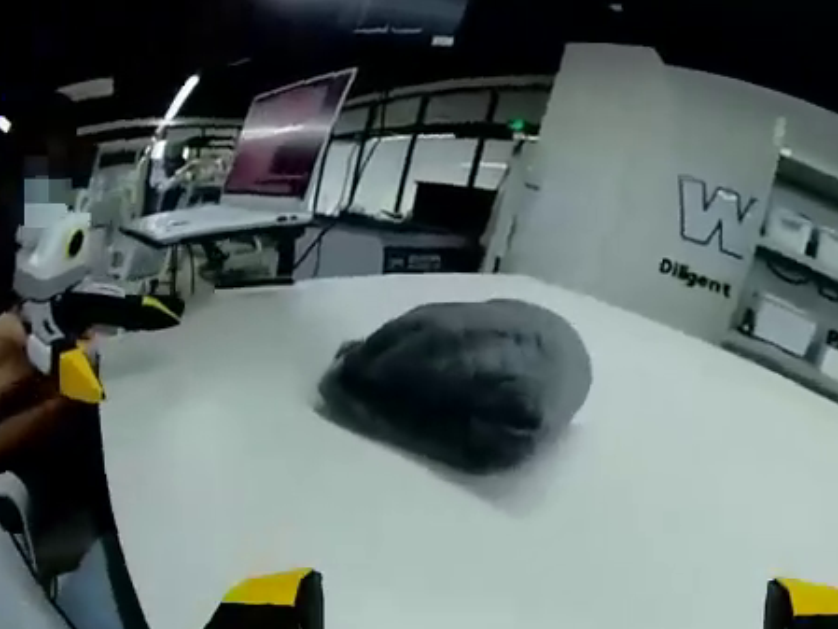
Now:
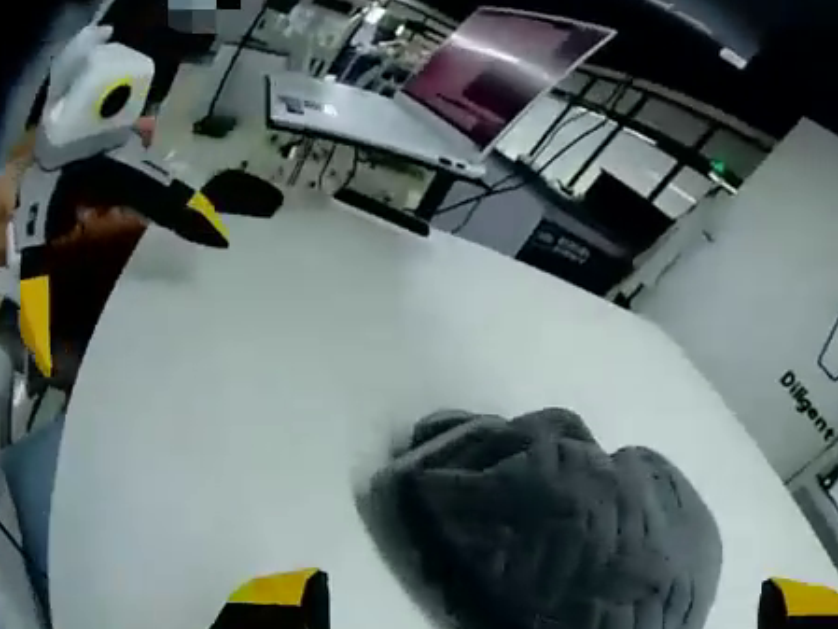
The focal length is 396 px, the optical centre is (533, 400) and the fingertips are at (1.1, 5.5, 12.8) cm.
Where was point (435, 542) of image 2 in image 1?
[369, 386]
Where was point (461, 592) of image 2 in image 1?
[396, 406]
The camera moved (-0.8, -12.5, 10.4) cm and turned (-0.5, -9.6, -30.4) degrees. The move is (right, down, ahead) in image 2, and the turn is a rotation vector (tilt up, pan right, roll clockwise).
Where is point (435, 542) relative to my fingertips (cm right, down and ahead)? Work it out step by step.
In image 1: (369, 386)
Lens distortion: too large to triangulate
Estimated depth ≈ 17.4 cm
Right of the camera ≈ -4.6 cm
Down from the camera ≈ 6.7 cm
Offset = (right, down, depth) - fingertips = (-4.6, 6.7, 17.4) - (1.1, 5.5, 12.8) = (-5.7, 1.2, 4.6) cm
Would closing now pinch that exact spot? no
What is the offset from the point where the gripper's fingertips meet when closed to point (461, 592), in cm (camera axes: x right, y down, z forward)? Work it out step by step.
In image 1: (396, 406)
Lens distortion: too large to triangulate
Estimated depth ≈ 16.7 cm
Right of the camera ≈ -3.4 cm
Down from the camera ≈ 9.0 cm
Offset = (right, down, depth) - fingertips = (-3.4, 9.0, 16.7) - (1.1, 5.5, 12.8) = (-4.5, 3.5, 3.9) cm
Would closing now pinch that exact spot? no
